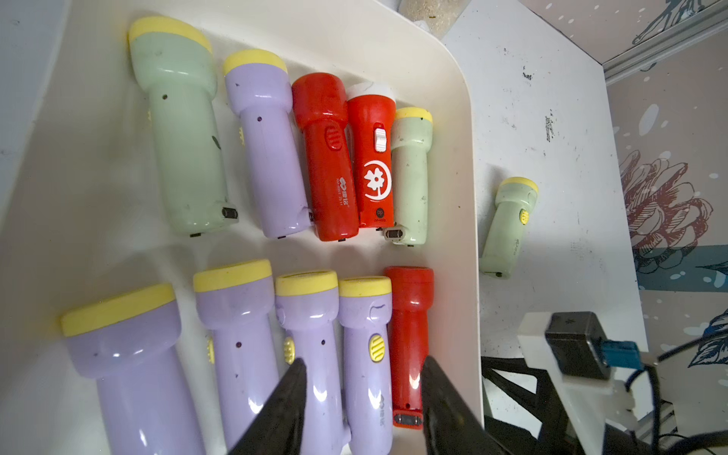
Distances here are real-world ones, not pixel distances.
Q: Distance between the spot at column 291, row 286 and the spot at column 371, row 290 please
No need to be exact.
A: about 2in
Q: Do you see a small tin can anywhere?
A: no
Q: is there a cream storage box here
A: yes
